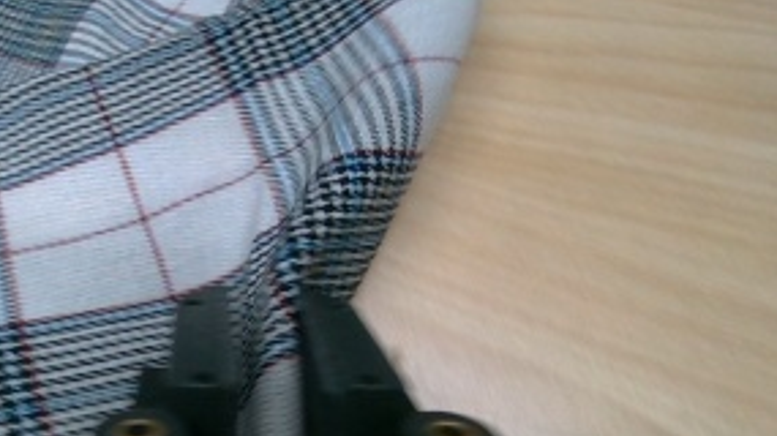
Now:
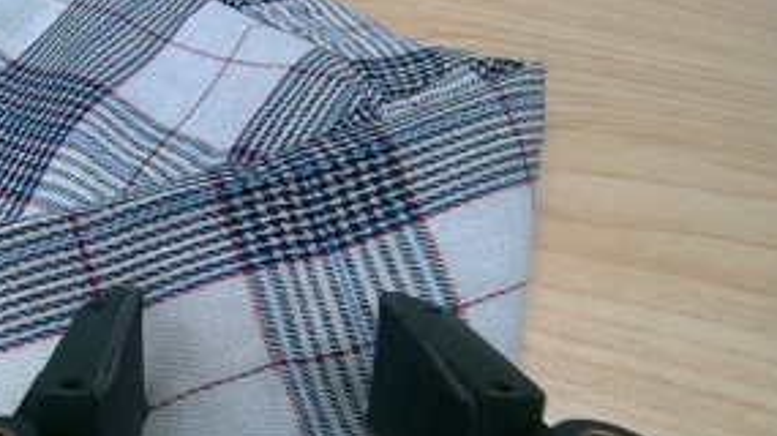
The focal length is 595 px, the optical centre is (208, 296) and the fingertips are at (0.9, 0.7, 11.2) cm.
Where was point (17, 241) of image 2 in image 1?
[43, 91]
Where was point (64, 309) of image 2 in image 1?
[84, 142]
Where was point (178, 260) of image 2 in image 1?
[177, 96]
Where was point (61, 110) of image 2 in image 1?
out of view
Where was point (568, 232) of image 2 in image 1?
[525, 58]
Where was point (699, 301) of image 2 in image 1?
[635, 105]
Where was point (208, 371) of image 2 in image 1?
[211, 179]
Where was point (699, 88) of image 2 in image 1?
out of view
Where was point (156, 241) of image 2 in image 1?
[158, 83]
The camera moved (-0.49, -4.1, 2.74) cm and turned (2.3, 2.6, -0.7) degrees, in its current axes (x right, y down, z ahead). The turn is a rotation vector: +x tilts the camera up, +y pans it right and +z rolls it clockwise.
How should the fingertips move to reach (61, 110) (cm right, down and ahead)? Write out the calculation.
In image 1: out of view, so can't triangulate
Estimated depth ≈ 15.6 cm
Right of the camera = (x − centre x) × depth / focal length = (61 − 208) × 15.6 / 595 = -3.9 cm
Down from the camera = (y − centre y) × depth / focal length = (110 − 296) × 15.6 / 595 = -4.9 cm
From the fingertips = (right, down, depth) − fingertips = (-3.9, -4.9, 15.6) − (0.9, 0.7, 11.2) = (-4.8, -5.6, 4.4) cm
Between the fingers? no
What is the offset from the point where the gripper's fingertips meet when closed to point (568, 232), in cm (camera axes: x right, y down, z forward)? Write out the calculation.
In image 1: (525, 58)
Lens distortion: small
Without the rotation = (525, 58) rotated by (-2.3, -2.6, 0.7) degrees = (489, 94)
Shift in y = 94 − 232 = -138 px
Pixels from centre = 94 − 296 = -202 px
Depth = (focal length × move down − pixels from centre × move ahead) / shift = (595 × (-4.1) − (-202) × 2.74) / (-138) = (-2439.5 − (-553.48)) / (-138) = -1886.02 / (-138) = 13.7 cm
Right of the camera = (x − centre x) × depth / focal length = (568 − 208) × 13.7 / 595 = 8.3 cm
Down from the camera = (y − centre y) × depth / focal length = (232 − 296) × 13.7 / 595 = -1.5 cm
From the fingertips = (right, down, depth) − fingertips = (8.3, -1.5, 13.7) − (0.9, 0.7, 11.2) = (7.4, -2.2, 2.5) cm
Between the fingers? no
